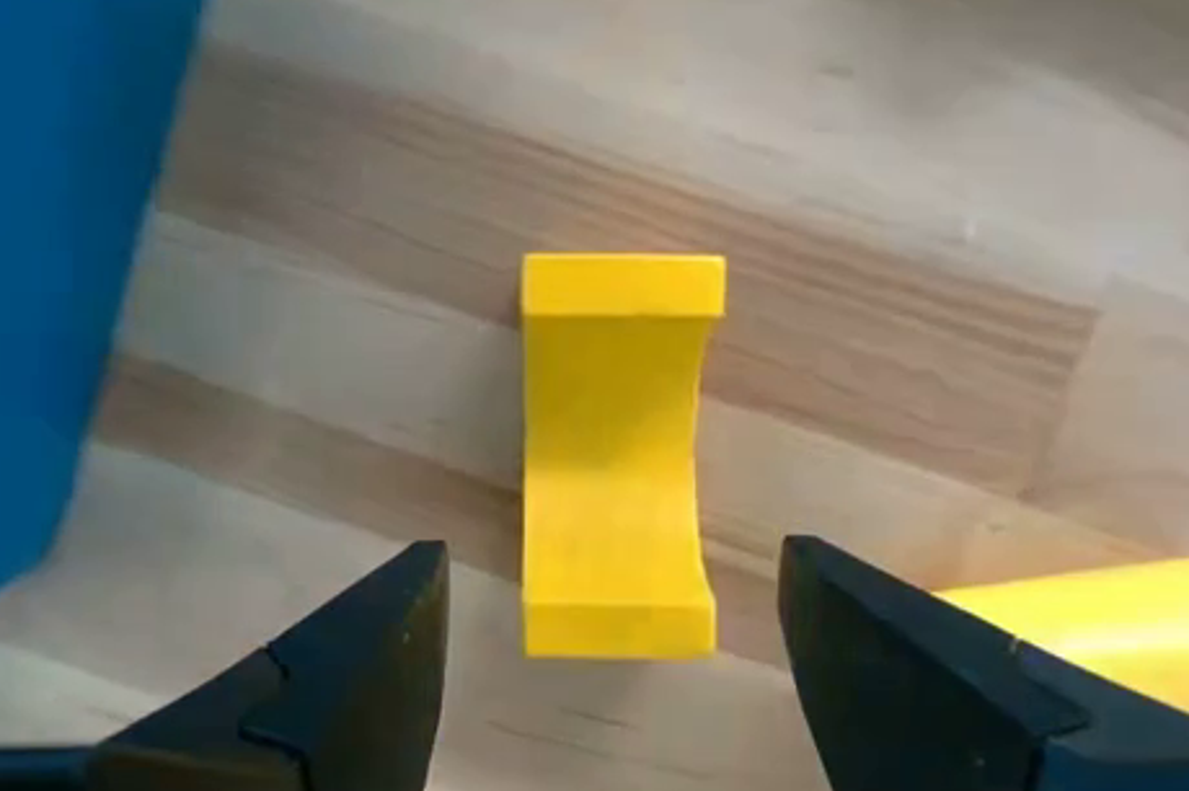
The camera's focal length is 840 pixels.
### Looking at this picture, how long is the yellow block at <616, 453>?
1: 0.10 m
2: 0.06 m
2

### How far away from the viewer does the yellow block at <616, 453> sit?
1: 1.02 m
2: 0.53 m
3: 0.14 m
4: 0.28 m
3

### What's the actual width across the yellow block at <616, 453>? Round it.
0.03 m

